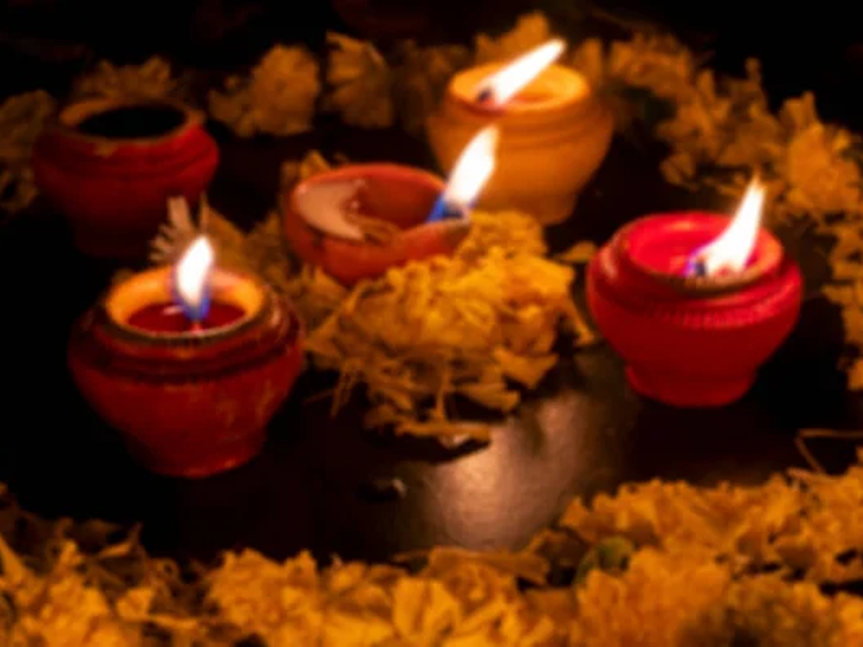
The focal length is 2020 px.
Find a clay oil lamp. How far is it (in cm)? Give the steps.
Position in the image: (188, 364)
Endpoints: (70, 370), (302, 357)
Span in pixels = √((302 - 70)² + (370 - 357)²) = 232 px
Real span ≈ 6.5 cm
Depth = focal length × real span / span in pixels = 2020 × 6.5 / 232 = 56.6 cm
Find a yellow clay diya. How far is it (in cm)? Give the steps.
Position in the image: (528, 130)
Endpoints: (451, 81), (592, 174)
Span in pixels = √((592 - 451)² + (174 - 81)²) = 169 px
Real span ≈ 5.9 cm
Depth = focal length × real span / span in pixels = 2020 × 5.9 / 169 = 70.5 cm
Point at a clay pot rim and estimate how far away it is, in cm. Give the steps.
Position in the image: (187, 336)
Endpoints: (101, 318), (273, 304)
Span in pixels = √((273 - 101)² + (318 - 304)²) = 173 px
Real span ≈ 4.8 cm
Depth = focal length × real span / span in pixels = 2020 × 4.8 / 173 = 56.0 cm
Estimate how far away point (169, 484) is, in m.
0.584
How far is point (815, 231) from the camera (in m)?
0.711
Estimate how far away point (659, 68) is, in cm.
79.0
